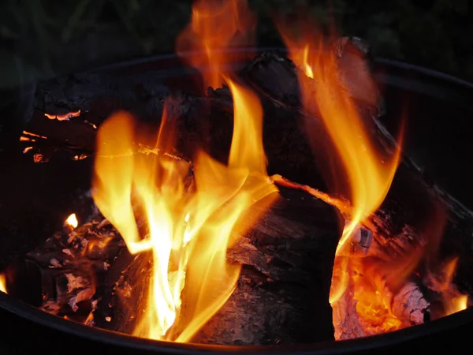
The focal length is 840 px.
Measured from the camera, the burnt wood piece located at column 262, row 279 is 64.1 cm away.
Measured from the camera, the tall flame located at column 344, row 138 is 72.0 cm away.
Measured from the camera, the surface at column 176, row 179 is 83.5 cm away.
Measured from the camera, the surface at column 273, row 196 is 68.2 cm away.
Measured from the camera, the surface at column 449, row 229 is 72.1 cm away.
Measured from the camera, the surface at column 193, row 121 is 71.2 cm away.
